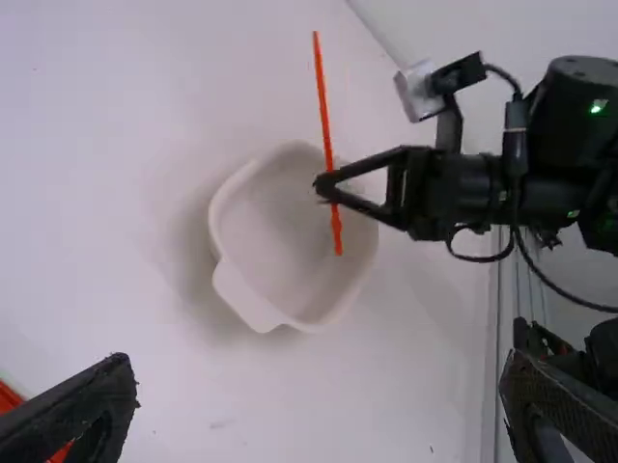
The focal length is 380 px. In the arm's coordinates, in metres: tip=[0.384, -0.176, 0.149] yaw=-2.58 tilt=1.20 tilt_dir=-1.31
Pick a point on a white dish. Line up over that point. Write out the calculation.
White dish: at (280, 274)
Where the gripper would land: (127, 450)
Error right in the picture ~ 0.092 m
Error up in the picture ~ 0.148 m
Picture right, in the arm's axes = (cos(yaw), sin(yaw)) = (cos(-2.58), sin(-2.58)) = (-0.846, -0.533)
Picture up, in the arm's axes = (-sin(yaw), cos(yaw)) = (0.533, -0.846)
Move = error right * picture right + error up * picture up = 0.092 * (-0.846, -0.533) + 0.148 * (0.533, -0.846) = (0.001, -0.174) m
Target = tip + move = (0.384, -0.176) + (0.001, -0.174) = (0.385, -0.350) m
Length of the move = sqrt(0.001**2 + (-0.174)**2) = 0.174 m
Lined up before moving (within 0.02 m)? 0.174 >= 0.02, so no
